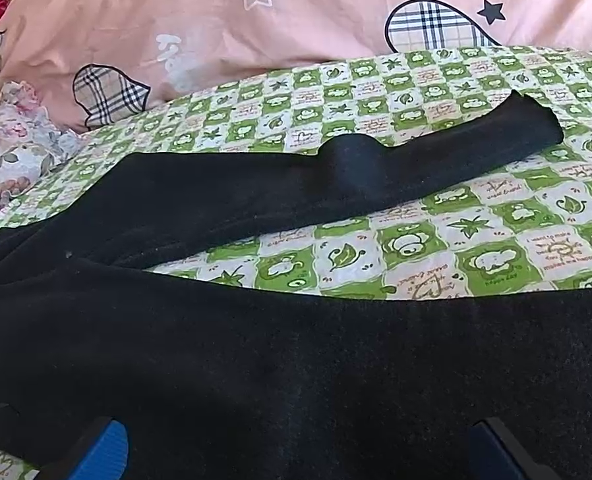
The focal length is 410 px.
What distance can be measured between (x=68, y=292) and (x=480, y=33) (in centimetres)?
64.7

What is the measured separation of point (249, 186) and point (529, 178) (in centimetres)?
23.6

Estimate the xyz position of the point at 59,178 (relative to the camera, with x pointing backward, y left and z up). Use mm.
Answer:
(-552, 366, 108)

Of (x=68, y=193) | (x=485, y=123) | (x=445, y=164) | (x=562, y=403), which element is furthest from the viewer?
(x=68, y=193)

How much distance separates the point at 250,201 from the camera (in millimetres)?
336

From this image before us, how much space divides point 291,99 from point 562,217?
1.276 ft

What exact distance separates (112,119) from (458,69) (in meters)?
0.58

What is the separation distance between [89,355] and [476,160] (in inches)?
12.40

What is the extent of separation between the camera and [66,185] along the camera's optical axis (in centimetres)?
52.1

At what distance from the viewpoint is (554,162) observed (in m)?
0.29

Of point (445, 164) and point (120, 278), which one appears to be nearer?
point (120, 278)

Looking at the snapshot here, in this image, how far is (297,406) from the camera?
16.2 cm

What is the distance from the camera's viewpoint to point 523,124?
30.9 cm

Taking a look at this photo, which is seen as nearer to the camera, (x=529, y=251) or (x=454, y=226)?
(x=529, y=251)

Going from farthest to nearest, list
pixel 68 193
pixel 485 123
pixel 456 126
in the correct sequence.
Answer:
pixel 68 193 > pixel 456 126 > pixel 485 123

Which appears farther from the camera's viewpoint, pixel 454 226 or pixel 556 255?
pixel 454 226

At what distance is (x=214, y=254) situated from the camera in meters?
0.30

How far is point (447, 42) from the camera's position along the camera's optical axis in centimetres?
55.3

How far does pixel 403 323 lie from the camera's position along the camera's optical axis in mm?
182

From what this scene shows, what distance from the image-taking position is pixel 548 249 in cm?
19.7

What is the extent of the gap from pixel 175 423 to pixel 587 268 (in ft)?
0.72

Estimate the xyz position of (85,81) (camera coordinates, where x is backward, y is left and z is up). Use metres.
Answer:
(-0.644, 0.386, 0.310)

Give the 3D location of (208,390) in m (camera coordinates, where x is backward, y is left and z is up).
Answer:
(-0.176, 0.041, -0.069)
